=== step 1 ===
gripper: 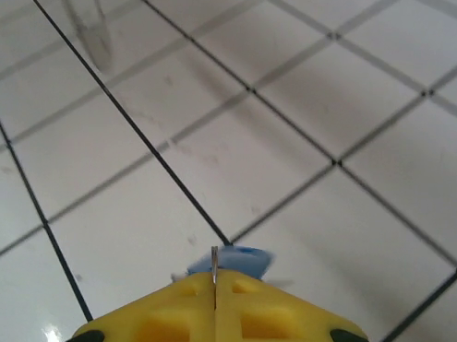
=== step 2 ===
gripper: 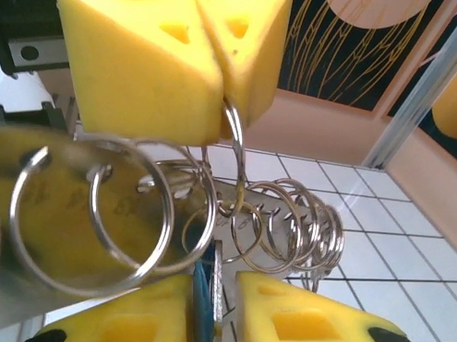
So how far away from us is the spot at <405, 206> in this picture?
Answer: 78.5cm
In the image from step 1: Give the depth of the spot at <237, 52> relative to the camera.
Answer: 34.5cm
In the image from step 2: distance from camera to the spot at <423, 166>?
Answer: 85.0cm
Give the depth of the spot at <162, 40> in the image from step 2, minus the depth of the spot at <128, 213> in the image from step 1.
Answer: -20.6cm
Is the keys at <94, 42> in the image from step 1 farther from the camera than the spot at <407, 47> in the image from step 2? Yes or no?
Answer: no
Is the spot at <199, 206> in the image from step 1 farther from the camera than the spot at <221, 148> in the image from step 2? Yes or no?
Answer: no
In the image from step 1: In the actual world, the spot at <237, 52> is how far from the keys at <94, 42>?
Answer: 16.0cm
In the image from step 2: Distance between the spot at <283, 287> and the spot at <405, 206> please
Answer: 79.1cm
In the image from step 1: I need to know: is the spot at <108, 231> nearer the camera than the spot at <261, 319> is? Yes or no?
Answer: no
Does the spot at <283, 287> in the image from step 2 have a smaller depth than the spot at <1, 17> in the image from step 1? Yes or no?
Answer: yes
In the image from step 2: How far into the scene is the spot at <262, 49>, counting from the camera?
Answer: 6.6cm
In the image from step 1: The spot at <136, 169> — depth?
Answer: 28.7cm
